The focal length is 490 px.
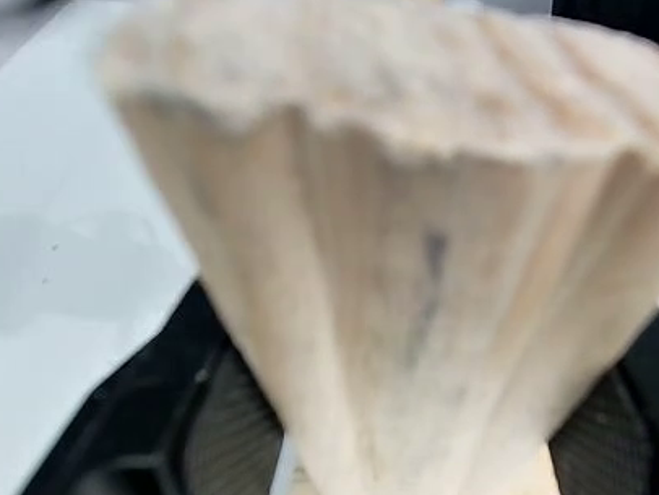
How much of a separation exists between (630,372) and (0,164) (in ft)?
1.471

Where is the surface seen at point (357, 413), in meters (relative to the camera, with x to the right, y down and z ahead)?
(0.004, 0.022, 0.066)

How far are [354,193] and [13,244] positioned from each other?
1.148 feet

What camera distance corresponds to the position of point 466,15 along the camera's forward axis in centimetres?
5.5

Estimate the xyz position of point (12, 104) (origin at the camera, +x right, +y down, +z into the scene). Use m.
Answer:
(-0.272, -0.124, 0.470)

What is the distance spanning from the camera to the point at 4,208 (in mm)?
363

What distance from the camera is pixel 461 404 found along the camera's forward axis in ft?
0.202

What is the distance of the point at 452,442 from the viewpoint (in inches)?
2.72

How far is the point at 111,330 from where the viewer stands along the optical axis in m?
0.288

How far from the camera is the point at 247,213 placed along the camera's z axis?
0.164ft

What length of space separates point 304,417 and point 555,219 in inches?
1.70

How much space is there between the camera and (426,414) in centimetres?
6.4

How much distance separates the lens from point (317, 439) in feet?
0.241

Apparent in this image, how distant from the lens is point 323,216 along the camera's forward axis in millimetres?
49

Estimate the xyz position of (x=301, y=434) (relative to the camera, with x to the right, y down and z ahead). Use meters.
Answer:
(-0.004, 0.027, 0.074)

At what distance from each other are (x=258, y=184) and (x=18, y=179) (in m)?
0.403
